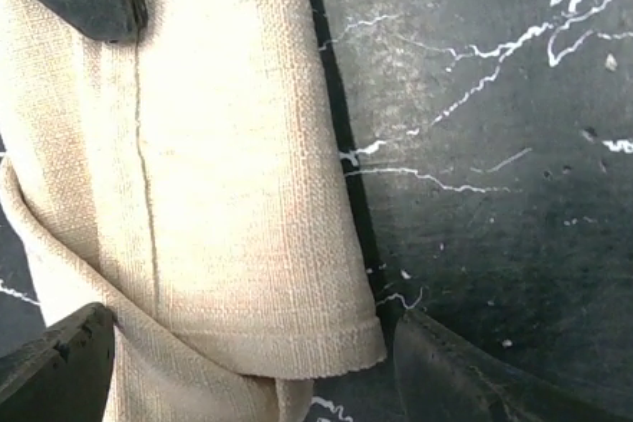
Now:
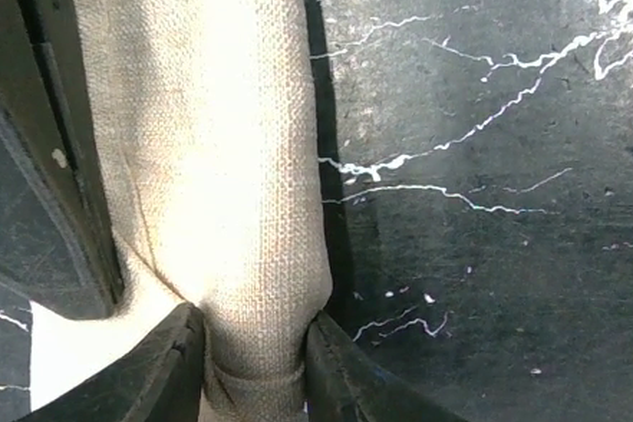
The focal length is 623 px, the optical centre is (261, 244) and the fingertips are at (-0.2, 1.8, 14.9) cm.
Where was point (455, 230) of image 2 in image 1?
[428, 209]
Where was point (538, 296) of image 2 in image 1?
[507, 270]
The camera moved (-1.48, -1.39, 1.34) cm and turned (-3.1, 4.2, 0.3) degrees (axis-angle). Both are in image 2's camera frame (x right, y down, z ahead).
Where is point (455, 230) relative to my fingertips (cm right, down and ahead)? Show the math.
In image 1: (428, 209)
Lens distortion: small
Corrected for the turn = (428, 209) rotated by (3.1, -4.2, -0.3) degrees = (380, 175)
Disparity in x = 380 - 455 = -75 px
Pixels from centre = 380 - 261 = 119 px
Depth = (focal length * move right - pixels from centre * move ahead) / disparity = (623 * (-1.48) - 119 * 1.34) / (-75) = (-922.04 - 159.46) / (-75) = -1081.5 / (-75) = 14.4 cm
Right of the camera = (x - centre x) * depth / focal length = (455 - 261) * 14.4 / 623 = 4.5 cm
Down from the camera = (y - centre y) * depth / focal length = (230 - 244) * 14.4 / 623 = -0.3 cm
From the fingertips = (right, down, depth) - fingertips = (4.5, -0.3, 14.4) - (-0.2, 1.8, 14.9) = (4.7, -2.1, -0.5) cm
Between the fingers? maybe
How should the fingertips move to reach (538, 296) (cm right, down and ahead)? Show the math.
In image 1: (507, 270)
Lens distortion: small
Corrected for the turn = (507, 270) rotated by (3.1, -4.2, -0.3) degrees = (455, 235)
Disparity in x = 455 - 538 = -83 px
Pixels from centre = 455 - 261 = 194 px
Depth = (focal length * move right - pixels from centre * move ahead) / disparity = (623 * (-1.48) - 194 * 1.34) / (-83) = (-922.04 - 259.96) / (-83) = -1182 / (-83) = 14.2 cm
Right of the camera = (x - centre x) * depth / focal length = (538 - 261) * 14.2 / 623 = 6.3 cm
Down from the camera = (y - centre y) * depth / focal length = (296 - 244) * 14.2 / 623 = 1.2 cm
From the fingertips = (right, down, depth) - fingertips = (6.3, 1.2, 14.2) - (-0.2, 1.8, 14.9) = (6.5, -0.6, -0.7) cm
Between the fingers? no
